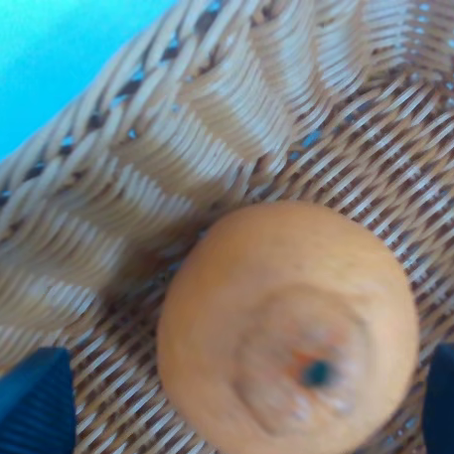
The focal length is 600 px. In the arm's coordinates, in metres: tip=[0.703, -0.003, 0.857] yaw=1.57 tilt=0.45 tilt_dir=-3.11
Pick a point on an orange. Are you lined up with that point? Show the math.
Orange: pixel (289, 333)
Spot straight below the gripper: (248, 366)
Error right in the picture ~ 0.010 m
Error up in the picture ~ 0.008 m
Picture right, in the arm's axes = (cos(yaw), sin(yaw)) = (cos(1.57), sin(1.57)) = (0.001, 1.000)
Picture up, in the arm's axes = (-sin(yaw), cos(yaw)) = (-1.000, 0.001)
Move = error right * picture right + error up * picture up = 0.010 * (0.001, 1.000) + 0.008 * (-1.000, 0.001) = (-0.008, 0.010) m
New position = tip + move = (0.703, -0.003) + (-0.008, 0.010) = (0.695, 0.007) m
Distance to move = sqrt((-0.008)**2 + 0.010**2) = 0.013 m
Lined up (within 0.02 m)? 0.013 < 0.02, so yes
